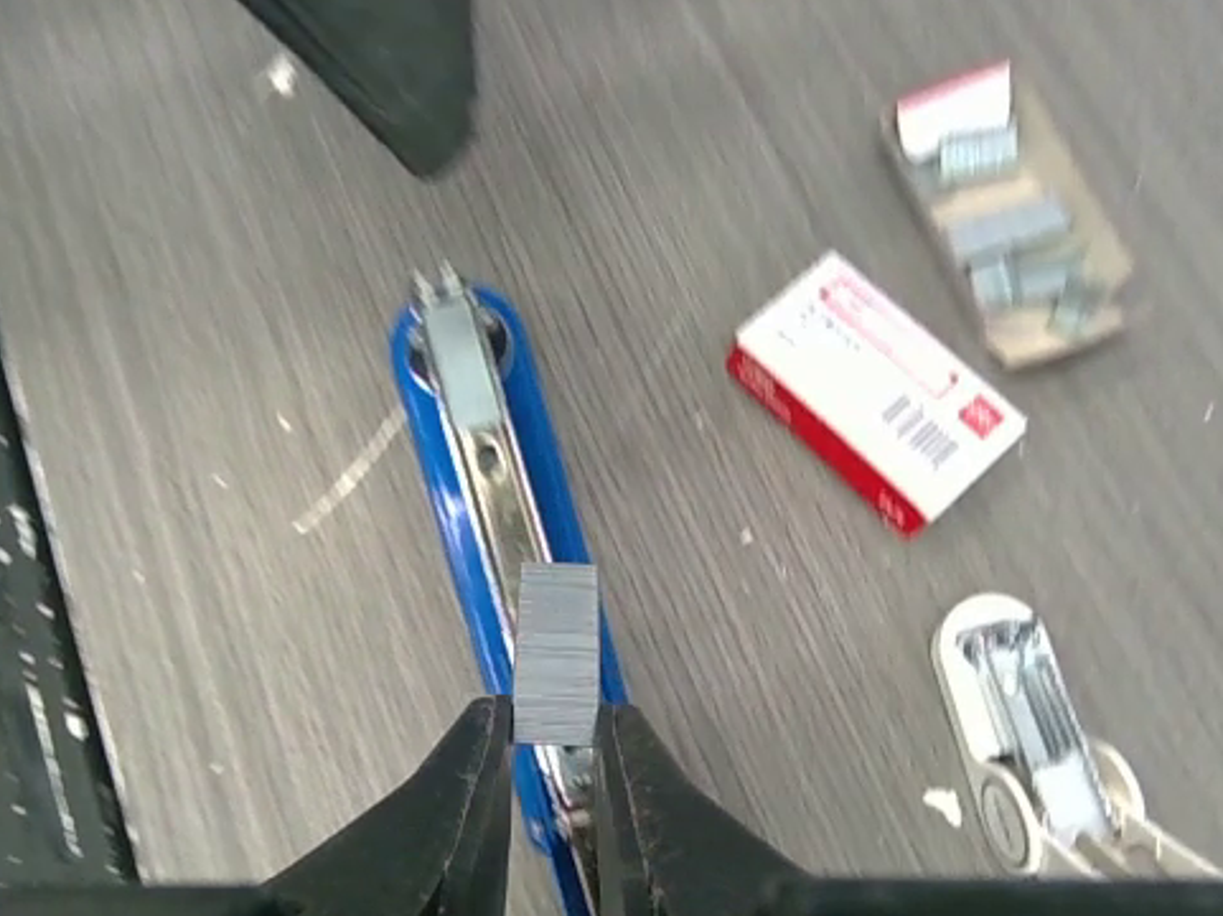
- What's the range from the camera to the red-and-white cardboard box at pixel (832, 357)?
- Maybe 25.4cm.
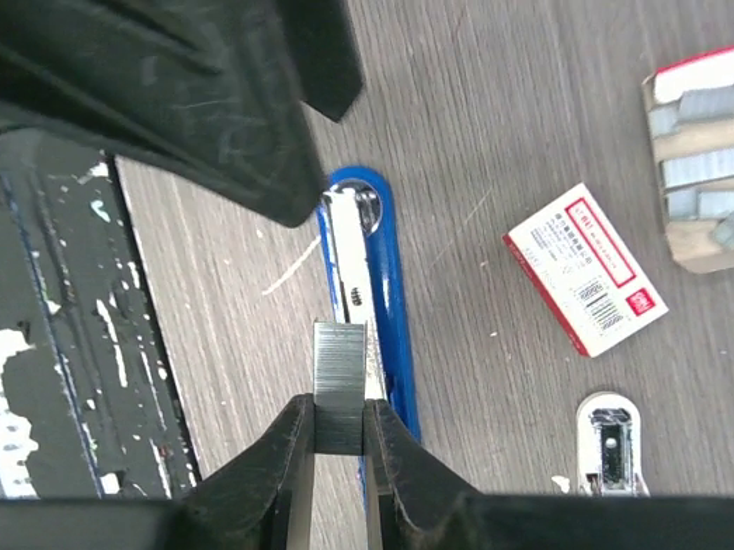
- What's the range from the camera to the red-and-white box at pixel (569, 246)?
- Maybe 24.1cm.
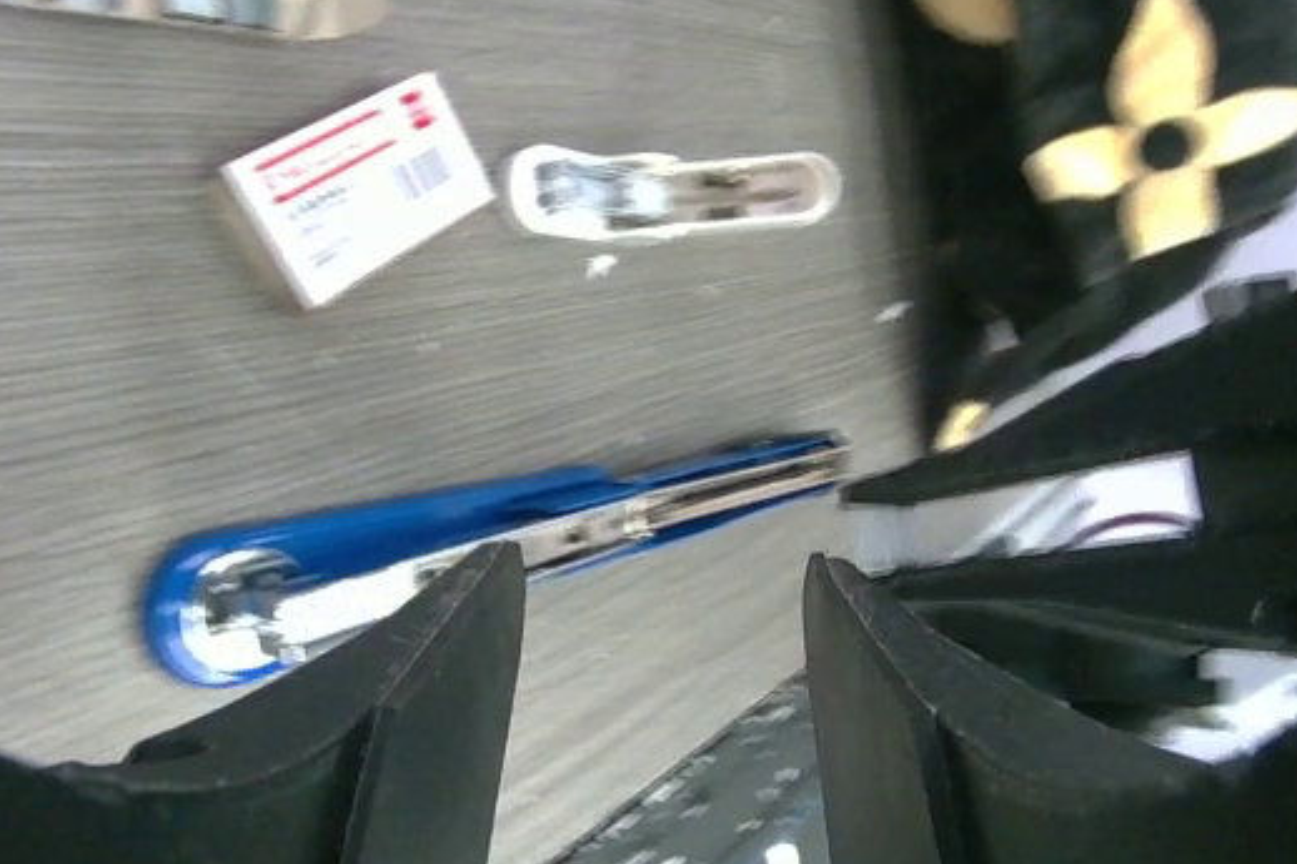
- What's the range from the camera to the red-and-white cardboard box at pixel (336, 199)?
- Maybe 24.2cm.
